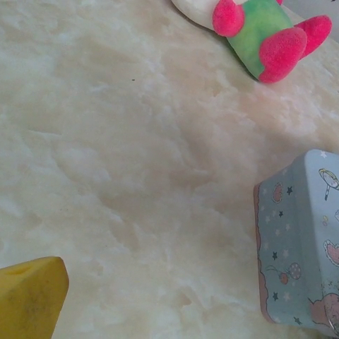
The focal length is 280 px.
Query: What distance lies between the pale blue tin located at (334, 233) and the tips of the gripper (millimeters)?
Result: 134 millimetres
